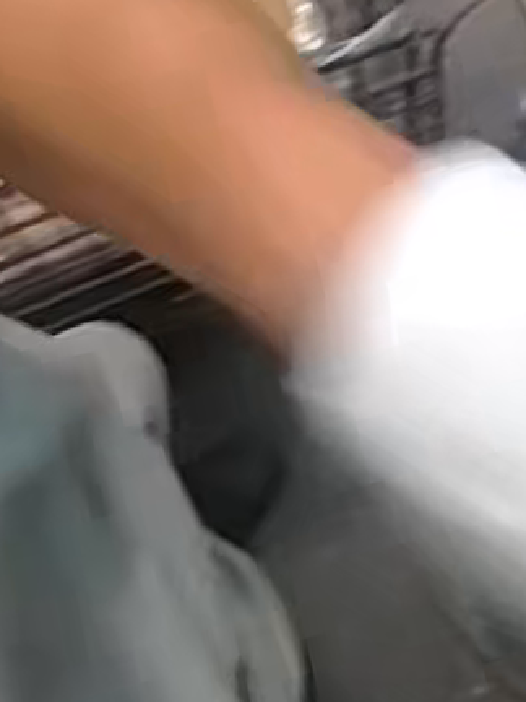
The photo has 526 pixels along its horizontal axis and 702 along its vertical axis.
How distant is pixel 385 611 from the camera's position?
133.2cm

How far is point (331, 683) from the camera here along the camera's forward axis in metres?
1.340

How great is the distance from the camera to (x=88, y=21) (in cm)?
23.0

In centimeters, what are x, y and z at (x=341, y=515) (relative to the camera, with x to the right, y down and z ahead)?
(8.8, 17.9, 134.4)

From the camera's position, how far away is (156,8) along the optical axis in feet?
0.729

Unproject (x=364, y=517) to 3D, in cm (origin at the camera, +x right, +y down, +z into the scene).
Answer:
(11.3, 18.1, 134.4)

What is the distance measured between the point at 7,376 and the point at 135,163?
0.164 metres

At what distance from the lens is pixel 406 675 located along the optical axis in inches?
51.96

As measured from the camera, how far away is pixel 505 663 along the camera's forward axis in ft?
4.203

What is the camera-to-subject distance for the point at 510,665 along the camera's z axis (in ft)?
4.218

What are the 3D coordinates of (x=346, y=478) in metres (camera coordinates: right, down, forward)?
(0.093, 0.138, 1.336)

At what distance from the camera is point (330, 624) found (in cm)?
134.6

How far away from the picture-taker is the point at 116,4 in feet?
0.748
